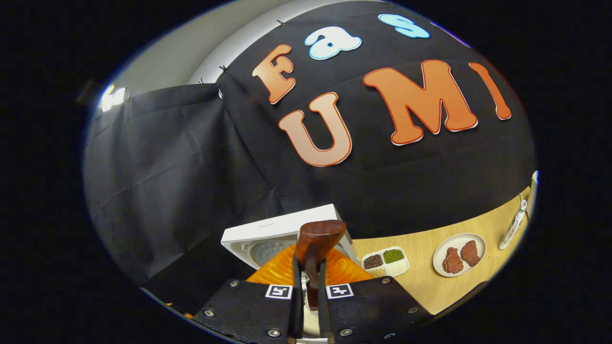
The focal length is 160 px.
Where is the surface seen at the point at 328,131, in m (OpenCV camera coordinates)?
(0.090, -0.212, 0.624)

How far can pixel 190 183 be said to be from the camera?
0.627 meters

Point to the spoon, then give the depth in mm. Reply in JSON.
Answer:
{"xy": [315, 239], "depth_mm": 85}

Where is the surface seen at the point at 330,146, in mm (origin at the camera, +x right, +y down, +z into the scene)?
(101, -142, 654)

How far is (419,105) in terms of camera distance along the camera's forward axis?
0.362 m

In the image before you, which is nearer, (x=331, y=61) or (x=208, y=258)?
(x=331, y=61)

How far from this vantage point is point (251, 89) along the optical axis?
741mm

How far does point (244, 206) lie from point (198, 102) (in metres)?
0.894

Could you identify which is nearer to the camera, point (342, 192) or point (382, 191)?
point (382, 191)

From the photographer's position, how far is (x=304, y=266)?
9.8 centimetres

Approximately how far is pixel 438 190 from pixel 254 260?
67.2cm

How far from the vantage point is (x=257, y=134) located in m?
0.882

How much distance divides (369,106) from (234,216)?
0.860m

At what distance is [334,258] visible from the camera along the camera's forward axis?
0.104 m

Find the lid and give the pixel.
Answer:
[267, 236]

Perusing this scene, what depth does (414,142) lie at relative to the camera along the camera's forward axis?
43.8cm

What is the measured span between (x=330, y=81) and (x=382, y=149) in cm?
37.1

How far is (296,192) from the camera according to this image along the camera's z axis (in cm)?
91.6

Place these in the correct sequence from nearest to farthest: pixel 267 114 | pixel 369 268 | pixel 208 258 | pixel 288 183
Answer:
pixel 369 268, pixel 208 258, pixel 267 114, pixel 288 183

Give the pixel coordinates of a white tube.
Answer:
(512,224)
